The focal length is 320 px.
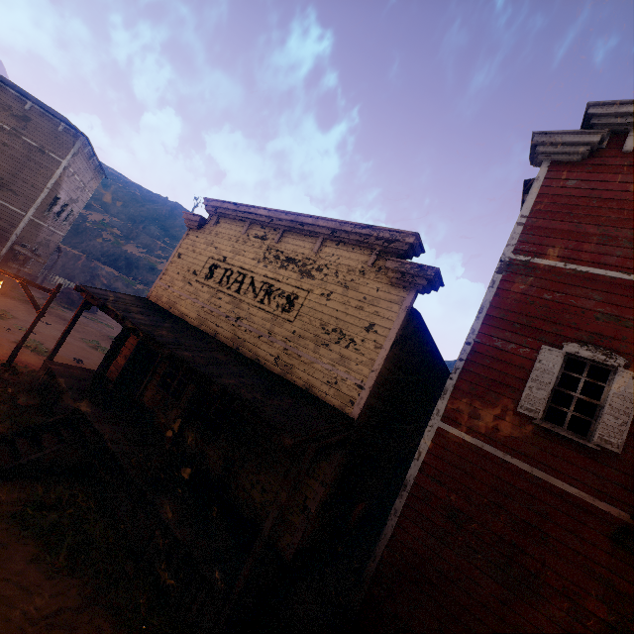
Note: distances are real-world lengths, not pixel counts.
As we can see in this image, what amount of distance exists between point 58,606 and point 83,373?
8.03 m

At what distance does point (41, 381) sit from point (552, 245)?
49.0 ft

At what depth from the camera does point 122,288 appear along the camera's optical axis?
121 feet

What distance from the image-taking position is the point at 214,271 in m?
11.4

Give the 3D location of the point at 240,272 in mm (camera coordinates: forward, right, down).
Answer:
(10766, -2607, -1497)

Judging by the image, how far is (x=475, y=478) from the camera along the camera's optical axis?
5.86 meters

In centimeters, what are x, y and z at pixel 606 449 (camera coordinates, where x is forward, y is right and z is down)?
(521, 476, 217)

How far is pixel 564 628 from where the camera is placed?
4723 millimetres

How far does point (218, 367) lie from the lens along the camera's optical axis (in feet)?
24.3

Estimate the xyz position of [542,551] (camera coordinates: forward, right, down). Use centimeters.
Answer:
(512, 364, 378)

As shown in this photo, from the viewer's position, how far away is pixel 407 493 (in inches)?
246

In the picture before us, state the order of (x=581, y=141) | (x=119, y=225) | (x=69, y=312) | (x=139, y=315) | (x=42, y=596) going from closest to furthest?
1. (x=42, y=596)
2. (x=581, y=141)
3. (x=139, y=315)
4. (x=69, y=312)
5. (x=119, y=225)

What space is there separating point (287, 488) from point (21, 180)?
24.8 m

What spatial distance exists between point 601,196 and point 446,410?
5537mm

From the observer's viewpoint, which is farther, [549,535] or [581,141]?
[581,141]

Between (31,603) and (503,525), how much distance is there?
24.4ft

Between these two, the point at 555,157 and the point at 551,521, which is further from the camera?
the point at 555,157

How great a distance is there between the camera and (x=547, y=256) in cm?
671

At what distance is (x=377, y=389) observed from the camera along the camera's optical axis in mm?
7672

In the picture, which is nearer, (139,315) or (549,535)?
(549,535)

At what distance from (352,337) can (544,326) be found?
4.00 metres

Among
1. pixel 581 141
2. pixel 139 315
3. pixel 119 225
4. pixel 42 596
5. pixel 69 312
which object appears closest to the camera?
pixel 42 596

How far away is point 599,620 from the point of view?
461 centimetres
